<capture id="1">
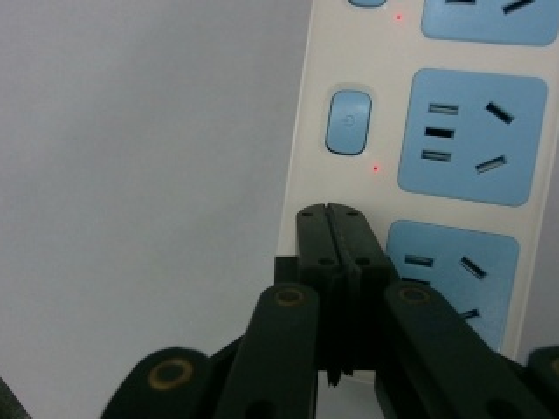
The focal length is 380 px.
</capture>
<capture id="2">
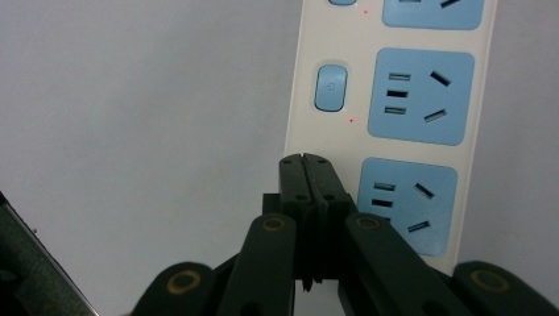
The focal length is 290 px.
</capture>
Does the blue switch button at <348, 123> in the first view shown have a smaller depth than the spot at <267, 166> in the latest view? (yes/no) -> yes
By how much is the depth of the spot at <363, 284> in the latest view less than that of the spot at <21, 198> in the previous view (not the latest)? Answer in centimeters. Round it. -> 11
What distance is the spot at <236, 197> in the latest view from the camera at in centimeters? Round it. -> 15
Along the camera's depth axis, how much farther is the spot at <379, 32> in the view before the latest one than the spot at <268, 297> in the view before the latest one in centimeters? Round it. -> 3
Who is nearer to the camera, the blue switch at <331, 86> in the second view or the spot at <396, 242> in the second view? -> spot at <396, 242> in the second view
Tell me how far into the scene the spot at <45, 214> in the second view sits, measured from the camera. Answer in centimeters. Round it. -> 18
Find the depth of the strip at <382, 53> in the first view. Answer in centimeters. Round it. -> 11
